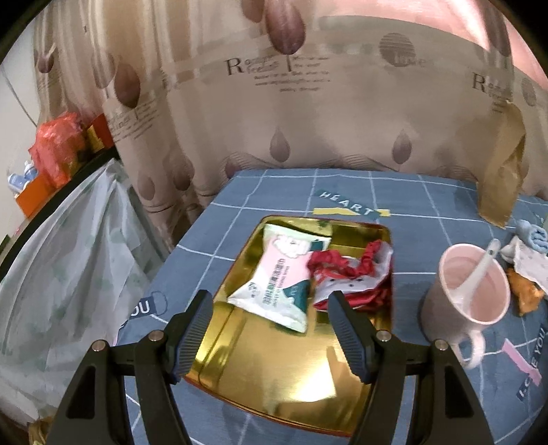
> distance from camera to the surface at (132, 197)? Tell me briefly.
Somewhere near 57.3 centimetres.
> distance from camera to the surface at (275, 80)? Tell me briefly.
Somewhere near 37.0 centimetres.
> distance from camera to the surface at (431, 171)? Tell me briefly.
Somewhere near 40.1 centimetres.
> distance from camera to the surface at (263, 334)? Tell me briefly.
Somewhere near 21.1 centimetres.
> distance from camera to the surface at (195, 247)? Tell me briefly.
Somewhere near 33.5 centimetres.
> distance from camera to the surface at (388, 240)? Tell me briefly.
Somewhere near 22.6 centimetres.
